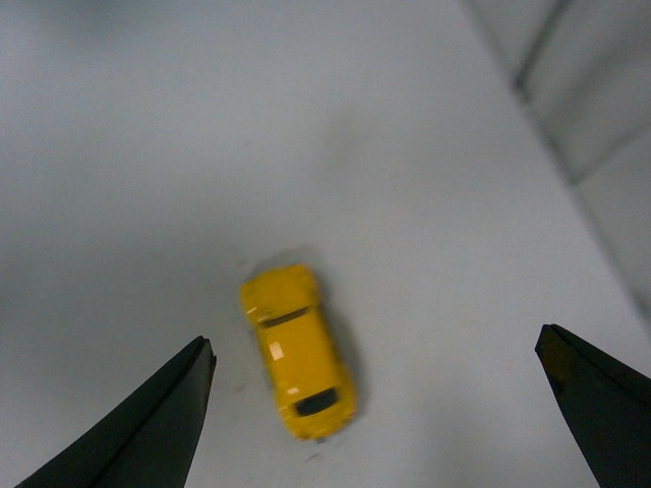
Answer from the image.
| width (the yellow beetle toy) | 4.3 centimeters |
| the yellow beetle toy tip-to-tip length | 10.7 centimeters |
